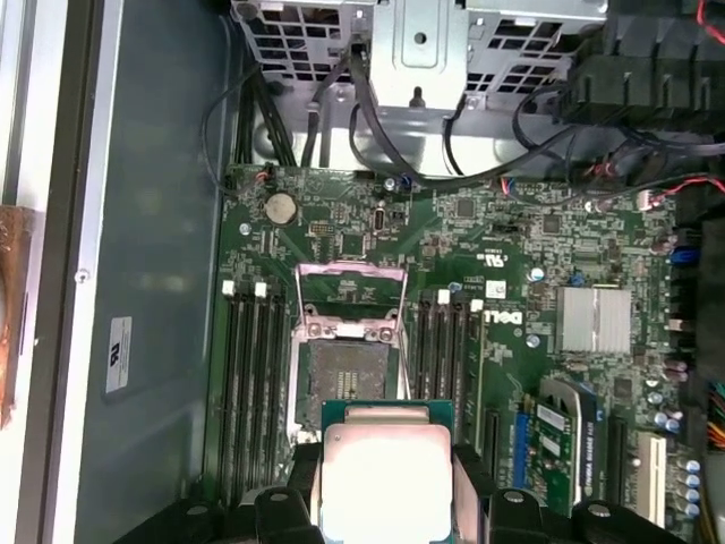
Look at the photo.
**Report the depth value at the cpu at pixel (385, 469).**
about 14.3 cm

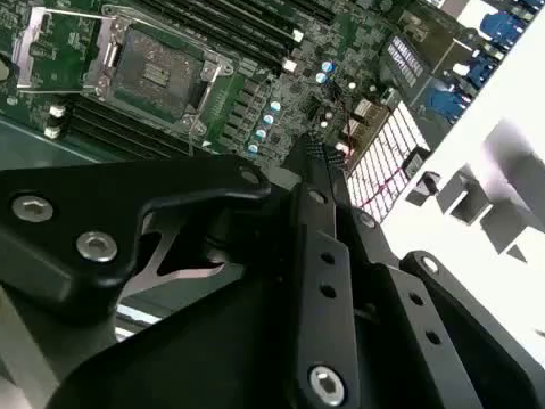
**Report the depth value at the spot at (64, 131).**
about 36.3 cm

